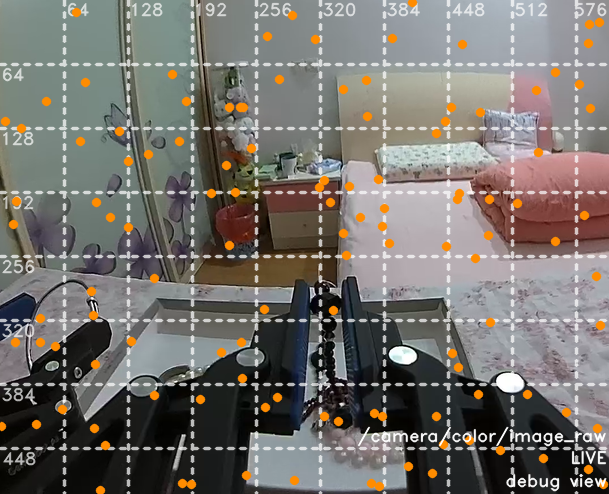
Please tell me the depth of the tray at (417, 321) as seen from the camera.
About 35 centimeters
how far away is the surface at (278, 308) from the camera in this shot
About 37 centimeters
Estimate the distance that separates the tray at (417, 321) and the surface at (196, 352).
About 24 centimeters
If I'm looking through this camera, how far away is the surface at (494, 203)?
About 128 centimeters
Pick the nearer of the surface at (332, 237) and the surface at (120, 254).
The surface at (120, 254)
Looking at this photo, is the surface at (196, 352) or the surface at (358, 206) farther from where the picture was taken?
The surface at (358, 206)
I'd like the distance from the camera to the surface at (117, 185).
About 134 centimeters
